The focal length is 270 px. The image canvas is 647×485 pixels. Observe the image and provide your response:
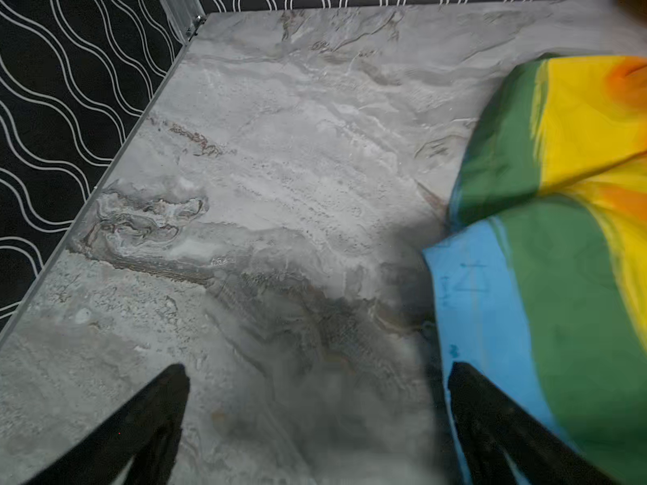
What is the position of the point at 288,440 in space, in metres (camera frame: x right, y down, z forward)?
(-0.019, 0.098, 0.149)

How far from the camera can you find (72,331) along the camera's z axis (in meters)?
0.19

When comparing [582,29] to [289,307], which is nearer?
[289,307]

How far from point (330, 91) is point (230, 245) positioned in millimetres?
182

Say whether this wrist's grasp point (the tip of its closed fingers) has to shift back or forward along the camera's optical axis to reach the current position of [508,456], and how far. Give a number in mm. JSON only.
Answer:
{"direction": "back", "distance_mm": 23}

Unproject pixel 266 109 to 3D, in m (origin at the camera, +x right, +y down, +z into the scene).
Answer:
(-0.059, -0.128, 0.272)

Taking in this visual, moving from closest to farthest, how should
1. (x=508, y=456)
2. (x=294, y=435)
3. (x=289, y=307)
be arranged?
(x=508, y=456) < (x=294, y=435) < (x=289, y=307)

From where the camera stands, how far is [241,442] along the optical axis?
15.1 cm

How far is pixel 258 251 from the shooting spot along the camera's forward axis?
20.0 centimetres

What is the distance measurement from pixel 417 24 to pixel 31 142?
0.42 metres

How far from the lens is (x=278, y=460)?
14.6cm

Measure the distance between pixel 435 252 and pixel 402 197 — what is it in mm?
73

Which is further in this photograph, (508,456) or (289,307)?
(289,307)

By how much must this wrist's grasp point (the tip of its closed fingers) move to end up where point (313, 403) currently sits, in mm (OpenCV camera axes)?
(-4, 37, 59)

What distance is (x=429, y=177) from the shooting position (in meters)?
0.21

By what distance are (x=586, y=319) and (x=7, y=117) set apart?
17.00 inches

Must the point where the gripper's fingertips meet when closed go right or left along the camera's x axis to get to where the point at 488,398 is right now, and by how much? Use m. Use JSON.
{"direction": "right", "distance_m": 0.048}

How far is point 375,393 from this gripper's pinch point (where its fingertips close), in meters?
0.07

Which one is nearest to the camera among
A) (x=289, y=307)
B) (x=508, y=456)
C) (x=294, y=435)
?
(x=508, y=456)

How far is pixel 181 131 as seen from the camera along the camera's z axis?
26.9 centimetres

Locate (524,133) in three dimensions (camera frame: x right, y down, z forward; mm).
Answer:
(148, -76, 197)

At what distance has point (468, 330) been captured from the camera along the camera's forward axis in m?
0.14

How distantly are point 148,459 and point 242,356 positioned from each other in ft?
0.29

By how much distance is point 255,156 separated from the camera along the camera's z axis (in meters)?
0.24

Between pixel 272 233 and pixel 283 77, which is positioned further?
pixel 283 77

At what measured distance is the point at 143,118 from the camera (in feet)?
1.00

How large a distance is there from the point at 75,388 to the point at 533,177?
1.066 ft
